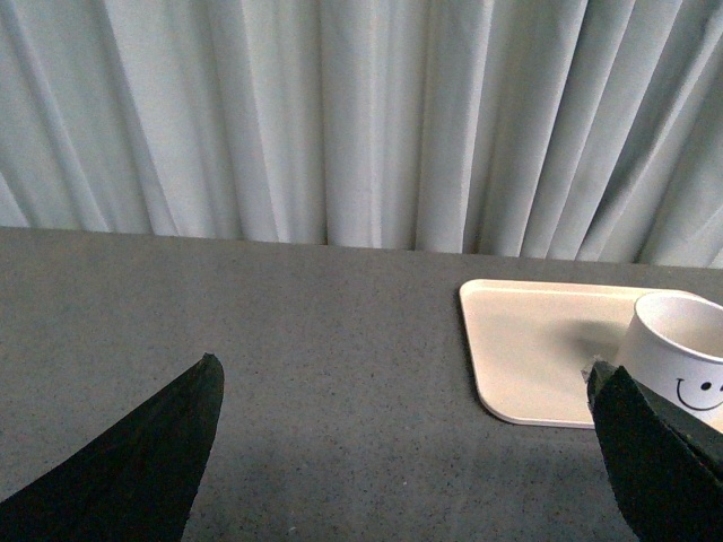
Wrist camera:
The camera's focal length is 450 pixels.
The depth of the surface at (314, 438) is 37 centimetres.
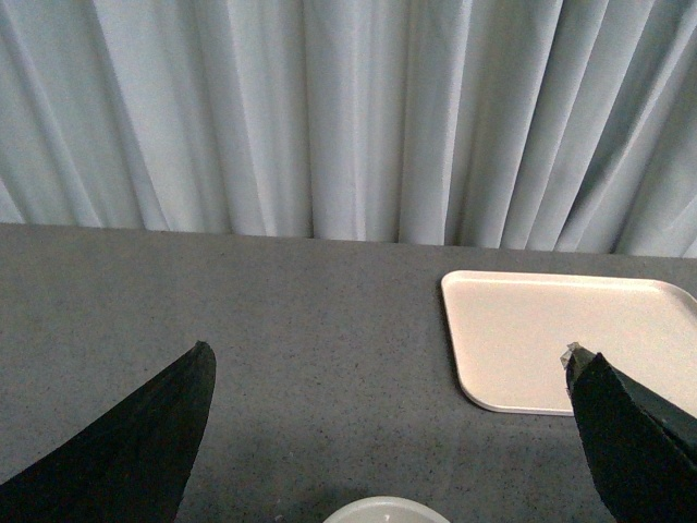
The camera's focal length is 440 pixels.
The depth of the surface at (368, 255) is 63 centimetres.
